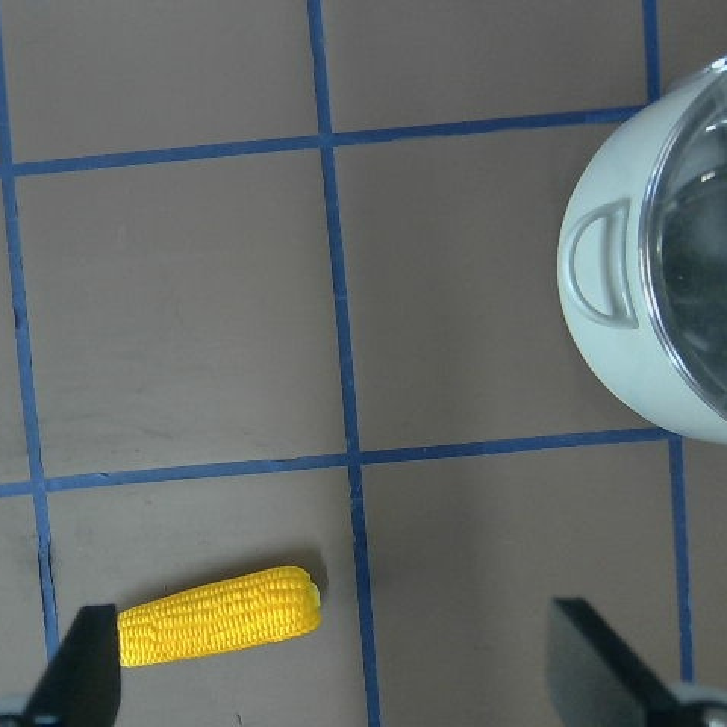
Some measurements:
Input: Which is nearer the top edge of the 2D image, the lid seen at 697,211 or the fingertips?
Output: The lid seen at 697,211
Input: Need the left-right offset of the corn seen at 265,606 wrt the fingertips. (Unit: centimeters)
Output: 1.7 centimeters to the left
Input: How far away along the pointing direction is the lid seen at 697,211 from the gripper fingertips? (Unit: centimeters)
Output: Approximately 32.7 centimeters
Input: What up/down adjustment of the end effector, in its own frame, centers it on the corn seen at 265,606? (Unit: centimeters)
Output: 14.4 centimeters down
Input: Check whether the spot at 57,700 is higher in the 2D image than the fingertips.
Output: No
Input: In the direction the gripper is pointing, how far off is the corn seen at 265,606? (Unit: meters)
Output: Approximately 0.314 meters
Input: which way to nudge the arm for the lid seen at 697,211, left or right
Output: Right
